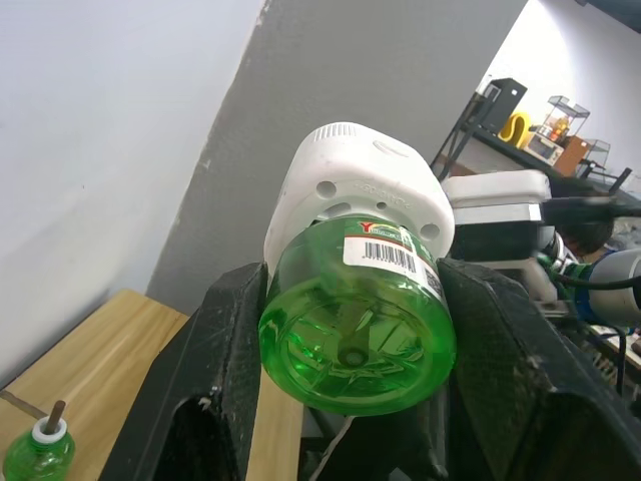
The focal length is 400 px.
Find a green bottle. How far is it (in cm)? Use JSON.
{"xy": [357, 333], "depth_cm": 8.2}
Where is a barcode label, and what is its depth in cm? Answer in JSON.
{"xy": [377, 251], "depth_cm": 8.3}
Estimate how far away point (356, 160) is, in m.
0.10
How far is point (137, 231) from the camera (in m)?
0.58
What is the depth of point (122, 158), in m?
0.42
